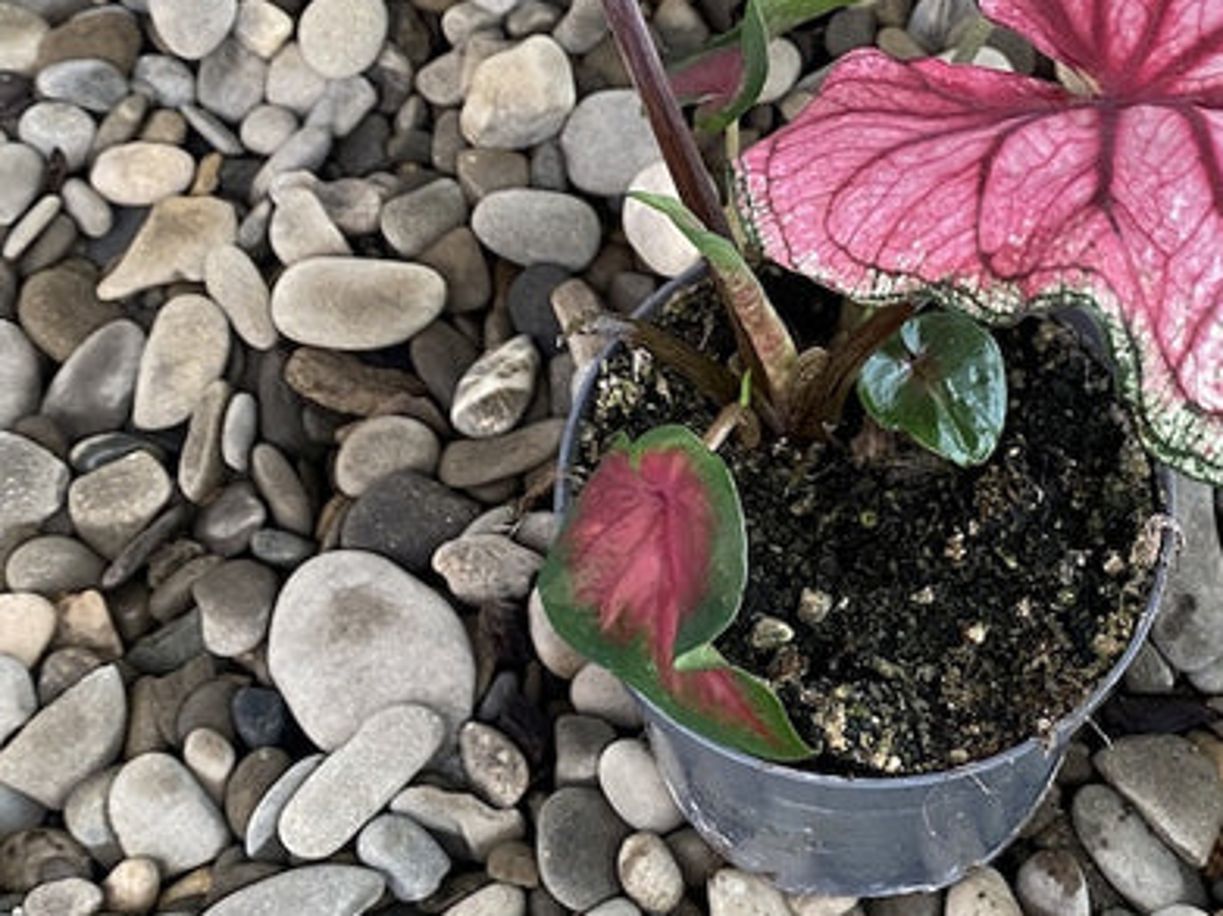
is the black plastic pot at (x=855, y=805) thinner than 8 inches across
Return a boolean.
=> true
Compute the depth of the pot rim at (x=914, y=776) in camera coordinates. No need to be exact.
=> approx. 25 inches
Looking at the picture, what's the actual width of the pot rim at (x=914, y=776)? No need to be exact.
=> approx. 5 inches
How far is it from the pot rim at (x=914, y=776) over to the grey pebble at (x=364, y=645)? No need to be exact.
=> approx. 6 inches
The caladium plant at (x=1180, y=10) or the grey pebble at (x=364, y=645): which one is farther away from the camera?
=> the grey pebble
